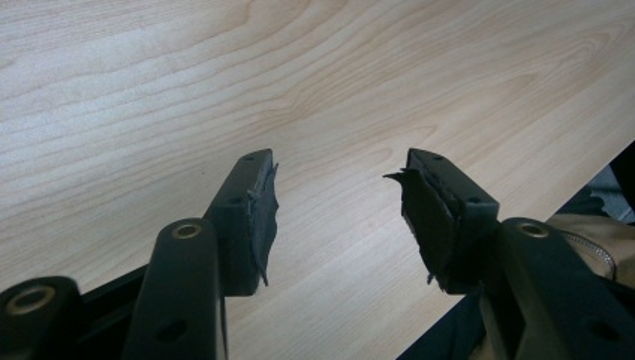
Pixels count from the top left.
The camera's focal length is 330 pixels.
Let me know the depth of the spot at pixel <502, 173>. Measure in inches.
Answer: around 11.1 inches
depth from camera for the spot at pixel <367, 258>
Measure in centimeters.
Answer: around 22.3 centimeters
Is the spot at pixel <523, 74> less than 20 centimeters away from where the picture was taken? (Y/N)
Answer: N
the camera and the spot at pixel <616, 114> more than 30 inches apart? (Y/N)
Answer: N
